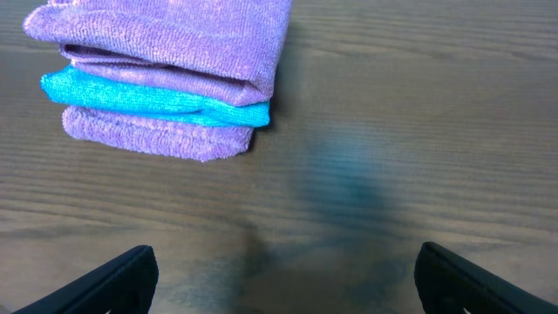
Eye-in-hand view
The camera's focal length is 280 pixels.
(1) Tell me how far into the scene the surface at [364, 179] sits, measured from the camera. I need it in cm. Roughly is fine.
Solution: 21cm
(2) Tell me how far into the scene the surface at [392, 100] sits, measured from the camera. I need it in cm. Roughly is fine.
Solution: 25cm
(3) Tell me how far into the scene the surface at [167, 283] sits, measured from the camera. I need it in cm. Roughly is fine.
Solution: 18cm
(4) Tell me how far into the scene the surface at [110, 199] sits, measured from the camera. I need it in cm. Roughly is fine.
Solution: 21cm
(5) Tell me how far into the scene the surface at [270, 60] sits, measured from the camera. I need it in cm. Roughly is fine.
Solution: 18cm
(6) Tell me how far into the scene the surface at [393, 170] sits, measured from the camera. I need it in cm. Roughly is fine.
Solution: 21cm
